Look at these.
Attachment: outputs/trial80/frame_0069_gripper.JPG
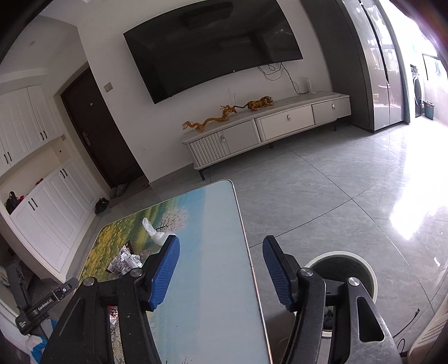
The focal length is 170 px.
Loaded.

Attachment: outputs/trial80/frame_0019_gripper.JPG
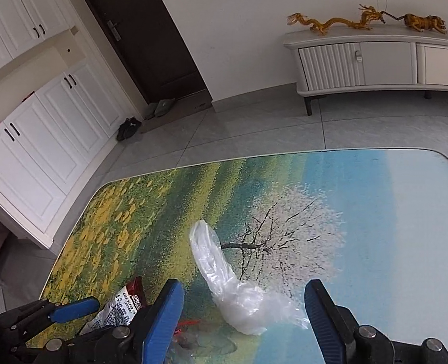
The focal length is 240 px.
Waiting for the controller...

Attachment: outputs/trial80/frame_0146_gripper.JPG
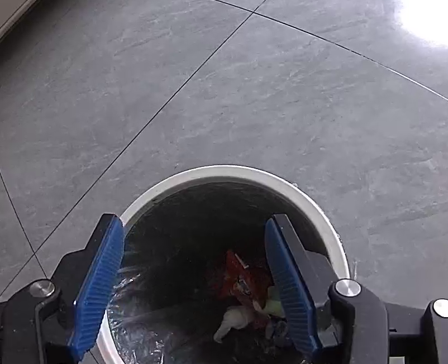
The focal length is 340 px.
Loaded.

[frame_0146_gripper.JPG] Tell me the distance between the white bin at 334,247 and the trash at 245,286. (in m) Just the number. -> 0.188
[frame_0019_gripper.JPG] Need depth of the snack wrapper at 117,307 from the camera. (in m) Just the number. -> 0.175
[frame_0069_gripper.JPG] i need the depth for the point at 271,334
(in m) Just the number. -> 0.470
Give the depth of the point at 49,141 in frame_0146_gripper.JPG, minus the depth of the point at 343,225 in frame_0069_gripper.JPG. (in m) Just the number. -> 0.148
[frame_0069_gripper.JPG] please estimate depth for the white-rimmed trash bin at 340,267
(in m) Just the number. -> 0.396
